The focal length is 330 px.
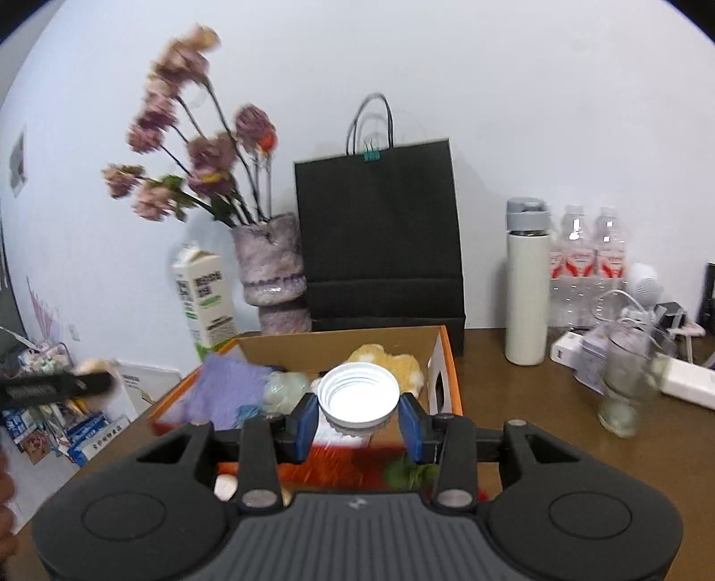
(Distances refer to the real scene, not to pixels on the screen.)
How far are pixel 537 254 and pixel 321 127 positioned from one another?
429mm

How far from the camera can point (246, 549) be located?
4.2 cm

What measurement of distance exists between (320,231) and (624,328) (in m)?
0.448

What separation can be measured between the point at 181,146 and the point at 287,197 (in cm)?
33.0

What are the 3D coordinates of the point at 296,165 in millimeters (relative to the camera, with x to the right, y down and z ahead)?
(-100, -248, 479)

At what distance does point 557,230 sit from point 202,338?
639mm

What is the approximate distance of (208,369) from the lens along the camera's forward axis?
1.392 feet

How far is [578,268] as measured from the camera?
0.454 metres

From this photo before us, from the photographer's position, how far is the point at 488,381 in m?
0.428

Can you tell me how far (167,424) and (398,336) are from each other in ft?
1.039

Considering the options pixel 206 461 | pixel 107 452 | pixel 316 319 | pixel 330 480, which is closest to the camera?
pixel 206 461

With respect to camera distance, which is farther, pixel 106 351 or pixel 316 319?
pixel 106 351

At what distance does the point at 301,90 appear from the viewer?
50.8cm

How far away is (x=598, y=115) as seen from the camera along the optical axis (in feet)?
1.231

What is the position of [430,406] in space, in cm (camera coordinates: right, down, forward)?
(8.5, 10.1, 38.7)

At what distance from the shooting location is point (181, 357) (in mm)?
897

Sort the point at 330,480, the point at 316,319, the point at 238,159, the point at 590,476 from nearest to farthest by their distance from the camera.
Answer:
1. the point at 590,476
2. the point at 330,480
3. the point at 238,159
4. the point at 316,319

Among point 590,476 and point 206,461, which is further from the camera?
point 206,461

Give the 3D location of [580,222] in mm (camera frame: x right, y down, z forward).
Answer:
(367, -166, 446)

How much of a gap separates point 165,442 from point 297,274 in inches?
20.20

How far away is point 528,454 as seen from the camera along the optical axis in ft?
0.229

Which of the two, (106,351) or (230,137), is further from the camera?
(106,351)

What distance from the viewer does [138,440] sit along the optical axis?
381mm
